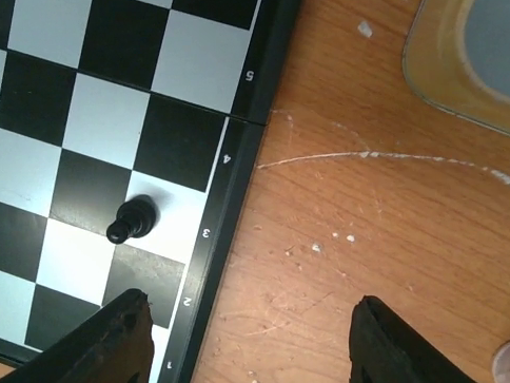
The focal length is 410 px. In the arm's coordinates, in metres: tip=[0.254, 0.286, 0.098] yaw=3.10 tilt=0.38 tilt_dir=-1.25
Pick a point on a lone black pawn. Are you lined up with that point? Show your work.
Lone black pawn: at (132, 219)
Going straight down, the gripper lands at: (284, 218)
Offset right in the picture: about -0.056 m
Offset up in the picture: about 0.005 m
Picture right, in the arm's axes = (cos(yaw), sin(yaw)) = (cos(3.10), sin(3.10)) = (-0.999, 0.042)
Picture up, in the arm's axes = (-sin(yaw), cos(yaw)) = (-0.042, -0.999)
Move = offset right * picture right + offset up * picture up = -0.056 * (-0.999, 0.042) + 0.005 * (-0.042, -0.999) = (0.056, -0.007) m
Goal = tip + move = (0.254, 0.286) + (0.056, -0.007) = (0.310, 0.279) m
Distance to move = sqrt(0.056^2 + (-0.007)^2) = 0.056 m
Lined up (within 0.02 m)? 0.056 >= 0.02, so no
